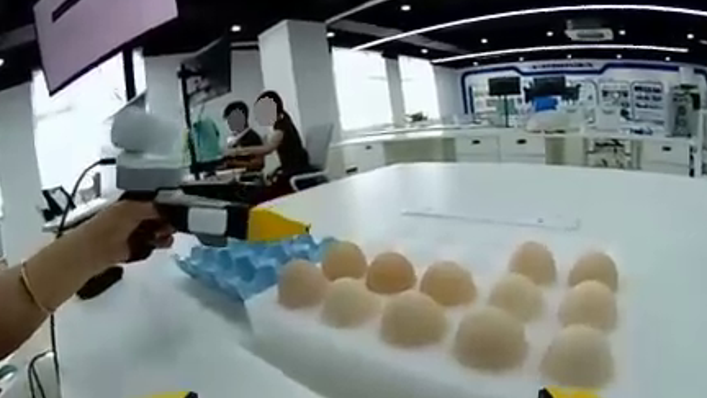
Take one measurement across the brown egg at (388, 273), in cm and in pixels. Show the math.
True span ≈ 3.9 cm
Edges: (367, 273), (414, 273)
Span in pixels = 414 - 367 = 47 px
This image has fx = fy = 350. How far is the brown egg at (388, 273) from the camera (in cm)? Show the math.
Distance from the camera = focal length · true span / span in pixels = 350 · 3.9 / 47 = 29.0 cm
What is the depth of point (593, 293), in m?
0.183
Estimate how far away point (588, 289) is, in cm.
18.7
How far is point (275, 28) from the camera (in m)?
4.111
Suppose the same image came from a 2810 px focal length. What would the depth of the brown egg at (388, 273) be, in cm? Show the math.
Distance from the camera = focal length · true span / span in pixels = 2810 · 3.9 / 47 = 233.2 cm
